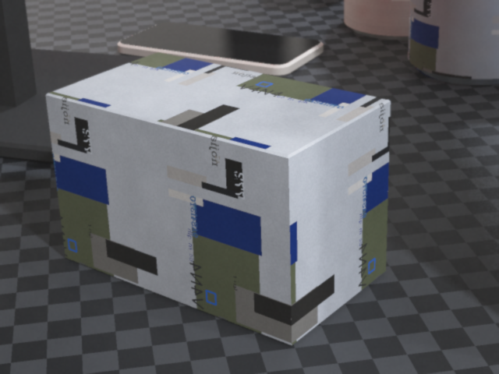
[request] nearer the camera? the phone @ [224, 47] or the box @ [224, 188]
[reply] The box.
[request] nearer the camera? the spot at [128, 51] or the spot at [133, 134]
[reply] The spot at [133, 134].
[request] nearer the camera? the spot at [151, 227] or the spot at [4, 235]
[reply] The spot at [151, 227].
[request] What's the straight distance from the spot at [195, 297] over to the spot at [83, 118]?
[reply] Approximately 3.4 in.
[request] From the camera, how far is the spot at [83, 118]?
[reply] Approximately 16.4 in.
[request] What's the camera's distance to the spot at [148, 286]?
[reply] Approximately 16.9 in.
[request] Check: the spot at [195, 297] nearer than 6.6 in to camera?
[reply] No.
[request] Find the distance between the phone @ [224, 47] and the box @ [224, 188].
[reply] Approximately 14.2 in.
